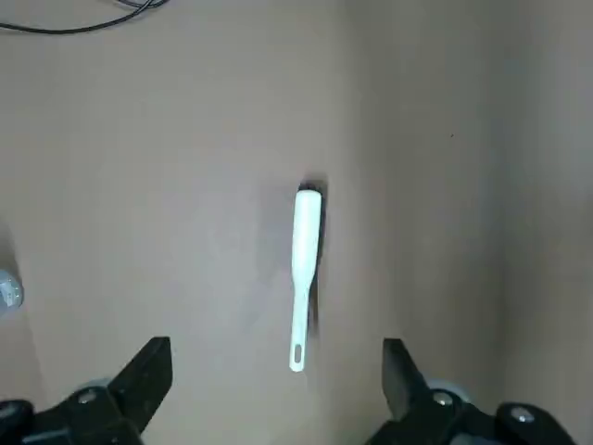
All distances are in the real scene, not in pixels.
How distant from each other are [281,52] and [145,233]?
1.206ft

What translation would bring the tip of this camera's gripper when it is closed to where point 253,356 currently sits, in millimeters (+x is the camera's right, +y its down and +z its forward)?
(-71, 179, 483)

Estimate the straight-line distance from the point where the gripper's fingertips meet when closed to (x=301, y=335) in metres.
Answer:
0.414

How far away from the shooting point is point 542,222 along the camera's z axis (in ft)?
1.910

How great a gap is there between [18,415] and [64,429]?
0.014 meters

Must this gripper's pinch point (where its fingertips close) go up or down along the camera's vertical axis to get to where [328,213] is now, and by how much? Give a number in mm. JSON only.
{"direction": "up", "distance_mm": 73}

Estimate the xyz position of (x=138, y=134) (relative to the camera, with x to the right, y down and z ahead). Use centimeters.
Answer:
(-25.8, -15.0, 57.9)

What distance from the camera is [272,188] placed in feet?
1.924

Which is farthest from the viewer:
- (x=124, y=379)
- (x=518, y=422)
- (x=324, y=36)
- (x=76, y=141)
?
(x=76, y=141)

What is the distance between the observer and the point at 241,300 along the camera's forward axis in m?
0.622

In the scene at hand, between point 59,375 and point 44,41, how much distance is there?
576mm

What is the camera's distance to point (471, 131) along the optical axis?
0.561 m

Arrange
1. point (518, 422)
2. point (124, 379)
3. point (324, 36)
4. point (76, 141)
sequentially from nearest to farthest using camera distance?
point (518, 422) → point (124, 379) → point (324, 36) → point (76, 141)

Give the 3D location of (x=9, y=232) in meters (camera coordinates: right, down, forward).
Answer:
(-0.496, 0.008, 0.613)

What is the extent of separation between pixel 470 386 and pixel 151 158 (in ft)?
2.218

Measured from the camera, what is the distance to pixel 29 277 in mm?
627

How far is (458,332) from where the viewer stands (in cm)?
61.9

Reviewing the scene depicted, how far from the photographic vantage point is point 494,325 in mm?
615

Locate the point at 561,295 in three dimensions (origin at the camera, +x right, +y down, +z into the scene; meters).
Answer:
(0.444, 0.114, 0.602)

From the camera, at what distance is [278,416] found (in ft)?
2.160

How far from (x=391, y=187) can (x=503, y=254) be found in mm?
220

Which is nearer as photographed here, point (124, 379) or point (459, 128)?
point (124, 379)

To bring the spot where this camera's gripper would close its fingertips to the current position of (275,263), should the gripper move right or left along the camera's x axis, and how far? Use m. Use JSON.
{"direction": "left", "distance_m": 0.030}

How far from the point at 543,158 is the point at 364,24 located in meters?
0.350

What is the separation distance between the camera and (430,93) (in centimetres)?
55.3

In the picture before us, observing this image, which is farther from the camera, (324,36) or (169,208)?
(169,208)

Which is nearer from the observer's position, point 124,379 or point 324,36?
point 124,379
